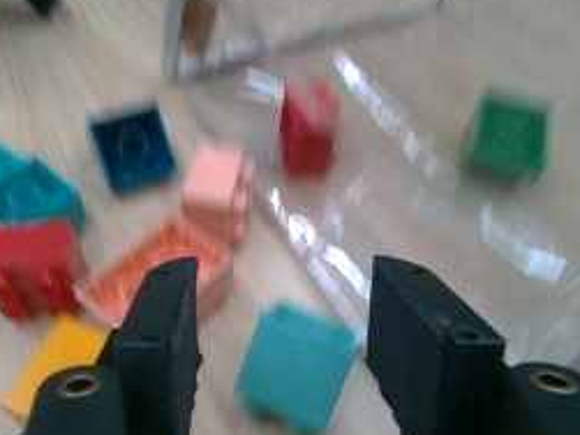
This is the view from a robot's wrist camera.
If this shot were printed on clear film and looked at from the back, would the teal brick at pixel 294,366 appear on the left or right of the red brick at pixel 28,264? left
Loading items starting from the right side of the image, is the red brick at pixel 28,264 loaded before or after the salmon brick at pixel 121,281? after
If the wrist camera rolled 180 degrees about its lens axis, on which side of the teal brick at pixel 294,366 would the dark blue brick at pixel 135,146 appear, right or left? right
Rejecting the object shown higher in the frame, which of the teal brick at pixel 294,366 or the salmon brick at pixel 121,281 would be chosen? the teal brick
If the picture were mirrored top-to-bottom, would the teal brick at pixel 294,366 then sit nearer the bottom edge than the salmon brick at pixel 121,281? no
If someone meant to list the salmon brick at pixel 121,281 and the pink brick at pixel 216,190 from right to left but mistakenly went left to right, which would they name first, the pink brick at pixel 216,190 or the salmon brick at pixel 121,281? the salmon brick
